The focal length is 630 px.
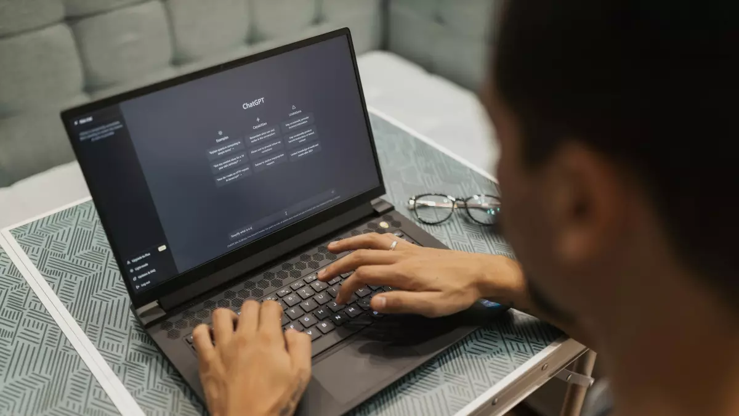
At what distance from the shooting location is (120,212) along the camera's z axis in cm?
73

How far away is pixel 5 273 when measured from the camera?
898 mm

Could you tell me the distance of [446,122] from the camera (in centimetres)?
149

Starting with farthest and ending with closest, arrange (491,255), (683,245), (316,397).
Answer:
(491,255) > (316,397) > (683,245)

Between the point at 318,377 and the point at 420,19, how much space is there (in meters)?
1.22

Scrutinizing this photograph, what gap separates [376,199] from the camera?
99cm

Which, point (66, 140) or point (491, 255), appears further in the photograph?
point (66, 140)

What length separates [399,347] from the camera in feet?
2.49

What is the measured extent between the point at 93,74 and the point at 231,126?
64 centimetres

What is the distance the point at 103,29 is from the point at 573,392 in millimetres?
1107

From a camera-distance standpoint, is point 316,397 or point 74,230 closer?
point 316,397

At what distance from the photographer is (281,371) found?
2.19 feet

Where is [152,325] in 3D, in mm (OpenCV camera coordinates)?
(-267, 144, 771)

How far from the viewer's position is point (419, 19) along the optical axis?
5.56 ft

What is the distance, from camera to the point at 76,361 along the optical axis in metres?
0.77

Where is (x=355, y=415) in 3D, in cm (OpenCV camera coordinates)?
(-2, 23, 71)

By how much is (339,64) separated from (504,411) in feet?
1.70

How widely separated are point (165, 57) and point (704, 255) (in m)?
1.23

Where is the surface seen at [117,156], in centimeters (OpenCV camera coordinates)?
(-29, -6, 71)

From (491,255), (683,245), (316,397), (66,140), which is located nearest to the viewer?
(683,245)

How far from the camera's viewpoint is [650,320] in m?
0.43

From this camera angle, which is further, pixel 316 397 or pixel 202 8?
pixel 202 8

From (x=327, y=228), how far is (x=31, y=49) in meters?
0.70
